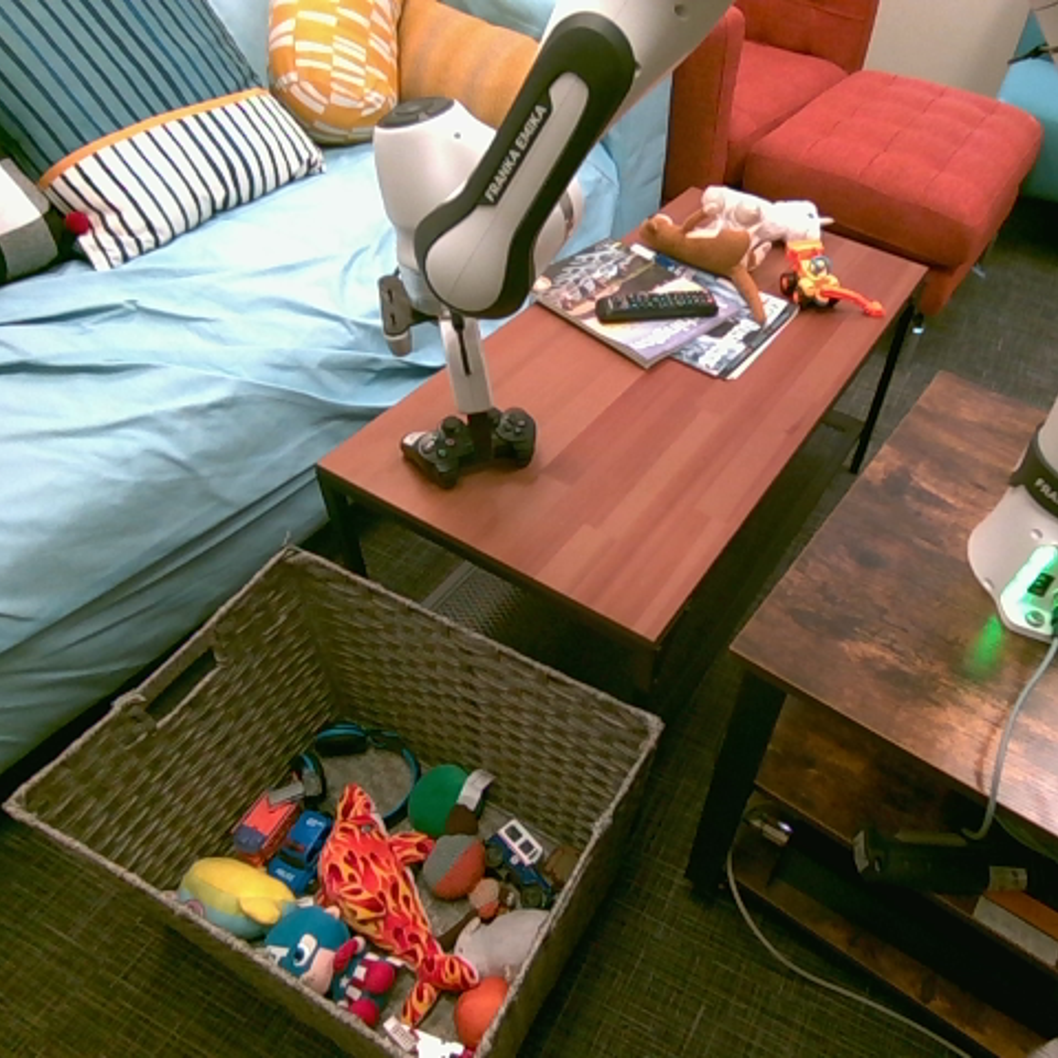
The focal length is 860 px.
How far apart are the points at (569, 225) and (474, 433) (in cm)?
25.8
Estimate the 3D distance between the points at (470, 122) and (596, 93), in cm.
19.2
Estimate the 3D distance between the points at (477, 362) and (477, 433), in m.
0.12
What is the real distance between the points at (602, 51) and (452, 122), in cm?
20.1
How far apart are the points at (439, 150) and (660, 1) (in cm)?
24.2
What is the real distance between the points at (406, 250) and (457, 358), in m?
0.11
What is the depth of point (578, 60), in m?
0.57
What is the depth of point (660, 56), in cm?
58.6
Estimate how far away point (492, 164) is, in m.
0.62
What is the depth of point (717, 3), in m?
0.58
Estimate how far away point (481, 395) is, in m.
0.83
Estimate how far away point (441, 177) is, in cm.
73.2
